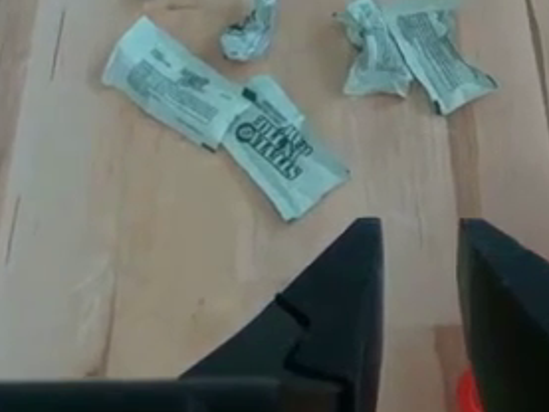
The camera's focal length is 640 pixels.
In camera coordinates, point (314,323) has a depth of 7.1 cm.
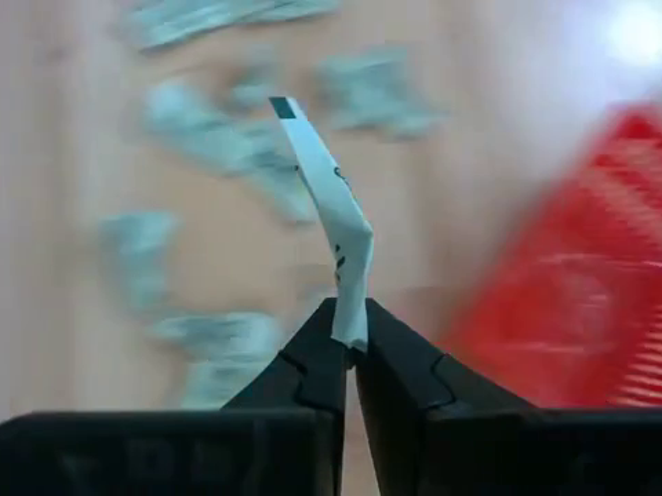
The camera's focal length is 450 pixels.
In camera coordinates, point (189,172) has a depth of 23.3 cm.
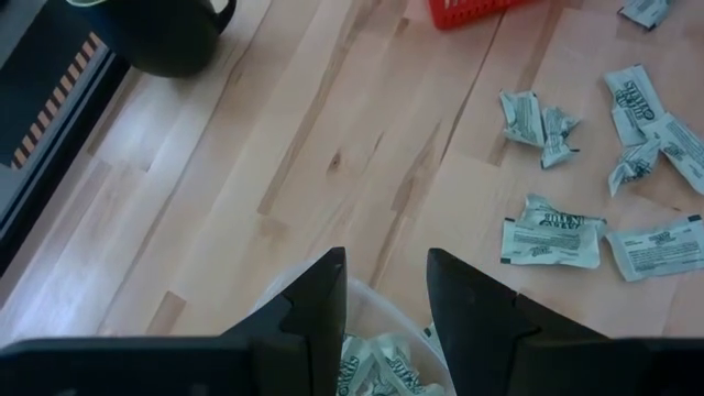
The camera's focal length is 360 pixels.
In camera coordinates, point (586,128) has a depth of 27.0 cm.
